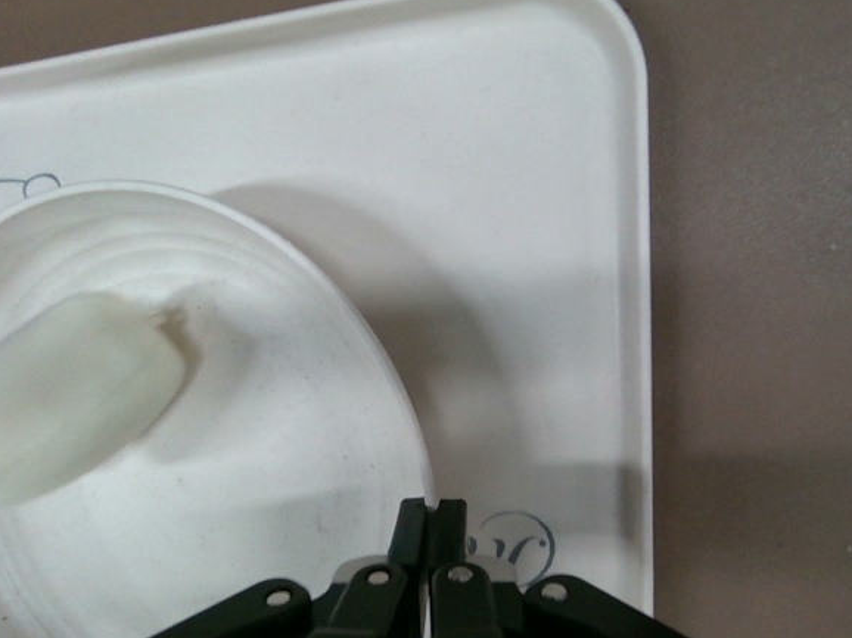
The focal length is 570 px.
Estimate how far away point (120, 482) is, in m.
0.198
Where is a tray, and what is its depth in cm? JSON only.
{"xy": [513, 249], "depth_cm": 16.9}
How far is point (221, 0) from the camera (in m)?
0.191
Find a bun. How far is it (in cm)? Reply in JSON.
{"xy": [78, 386], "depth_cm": 17.0}
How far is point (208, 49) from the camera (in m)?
0.185
